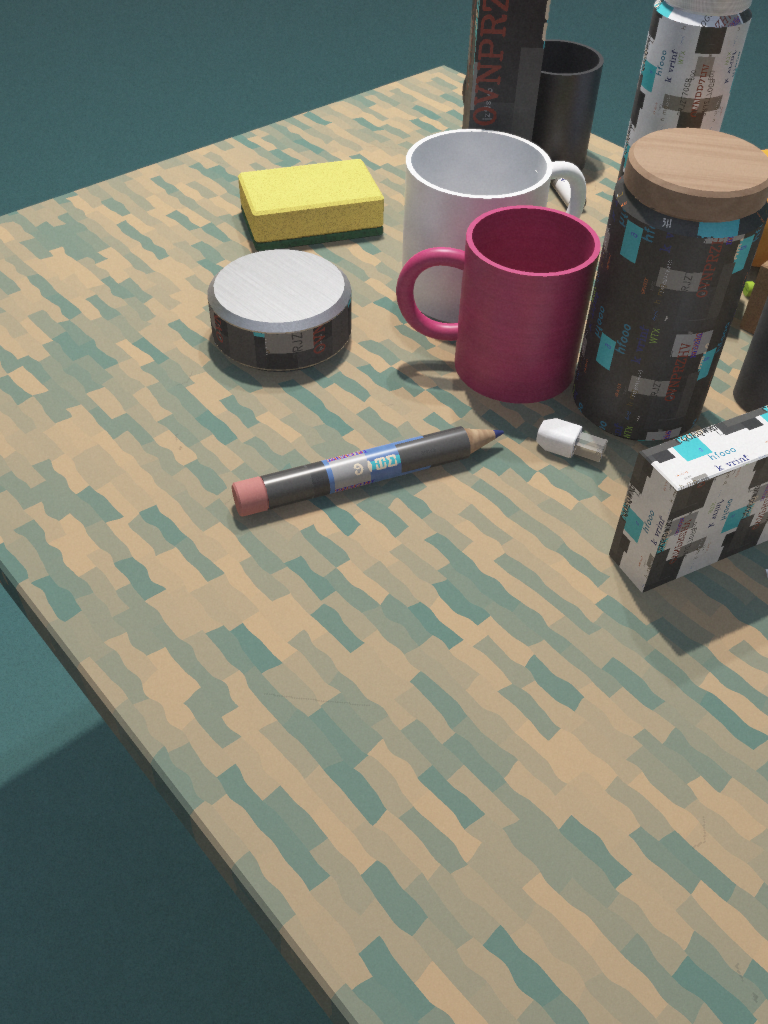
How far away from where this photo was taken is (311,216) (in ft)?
2.109

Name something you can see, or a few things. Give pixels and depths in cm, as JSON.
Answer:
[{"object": "can", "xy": [280, 310], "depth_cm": 54.4}, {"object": "jar", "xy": [669, 280], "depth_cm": 44.7}]

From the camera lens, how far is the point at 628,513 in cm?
44.0

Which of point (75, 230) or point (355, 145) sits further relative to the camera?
point (355, 145)

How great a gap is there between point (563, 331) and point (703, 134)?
11.7 cm

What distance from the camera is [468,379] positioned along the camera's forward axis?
0.552 metres

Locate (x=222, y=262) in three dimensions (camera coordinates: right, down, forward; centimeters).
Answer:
(-10.9, -16.8, 64.1)

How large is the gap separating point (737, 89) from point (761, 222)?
2.256 metres

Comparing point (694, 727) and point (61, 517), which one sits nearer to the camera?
point (694, 727)

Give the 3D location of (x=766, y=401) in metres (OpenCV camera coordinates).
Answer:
(0.214, -0.062, 0.532)

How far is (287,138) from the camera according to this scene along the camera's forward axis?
2.523ft

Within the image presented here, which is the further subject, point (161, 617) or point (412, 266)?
point (412, 266)

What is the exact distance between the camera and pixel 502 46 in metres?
0.574

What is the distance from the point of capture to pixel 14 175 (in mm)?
1995

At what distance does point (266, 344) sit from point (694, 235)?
23.8cm

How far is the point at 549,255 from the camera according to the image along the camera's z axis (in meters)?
0.549

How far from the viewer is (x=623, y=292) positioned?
1.527 ft

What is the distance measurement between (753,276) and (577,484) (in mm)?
250
